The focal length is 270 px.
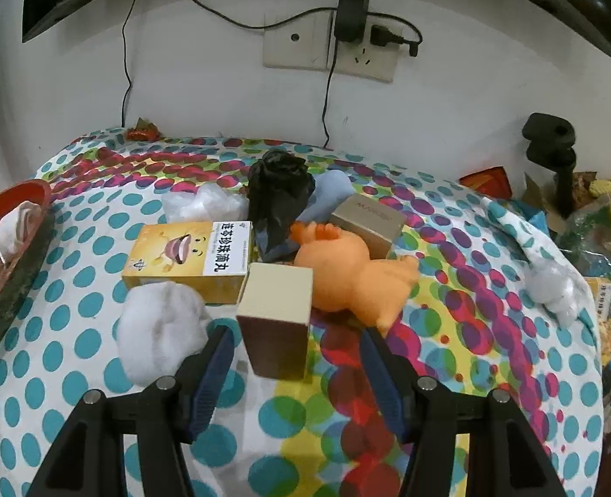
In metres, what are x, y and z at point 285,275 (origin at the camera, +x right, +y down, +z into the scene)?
(-0.008, 0.011, 0.110)

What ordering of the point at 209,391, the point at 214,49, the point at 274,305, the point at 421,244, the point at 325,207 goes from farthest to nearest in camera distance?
the point at 214,49
the point at 421,244
the point at 325,207
the point at 274,305
the point at 209,391

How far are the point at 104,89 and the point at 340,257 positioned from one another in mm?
545

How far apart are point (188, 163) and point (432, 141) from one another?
0.33m

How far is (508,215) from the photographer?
23.7 cm

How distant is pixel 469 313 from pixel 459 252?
71 mm

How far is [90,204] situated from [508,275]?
0.47 metres

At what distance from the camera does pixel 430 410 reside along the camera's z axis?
0.06 meters

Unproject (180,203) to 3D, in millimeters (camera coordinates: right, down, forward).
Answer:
(-96, -35, 189)

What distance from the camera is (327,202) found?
0.659ft

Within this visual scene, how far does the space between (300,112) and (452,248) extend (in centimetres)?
26.0

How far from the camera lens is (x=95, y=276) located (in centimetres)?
17.0

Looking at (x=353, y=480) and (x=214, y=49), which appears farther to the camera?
(x=214, y=49)

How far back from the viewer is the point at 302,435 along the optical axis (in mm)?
113

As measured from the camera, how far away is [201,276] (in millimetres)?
147

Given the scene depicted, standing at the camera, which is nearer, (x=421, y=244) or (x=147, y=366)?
(x=147, y=366)

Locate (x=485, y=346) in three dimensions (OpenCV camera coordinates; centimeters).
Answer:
(13.3, 7.0, 15.5)

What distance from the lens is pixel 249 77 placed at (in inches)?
12.24

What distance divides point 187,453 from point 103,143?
0.46 m

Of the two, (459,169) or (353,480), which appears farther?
(459,169)

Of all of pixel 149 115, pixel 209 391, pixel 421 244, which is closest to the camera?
pixel 209 391

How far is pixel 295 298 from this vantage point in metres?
0.10

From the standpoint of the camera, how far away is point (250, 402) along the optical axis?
0.405ft
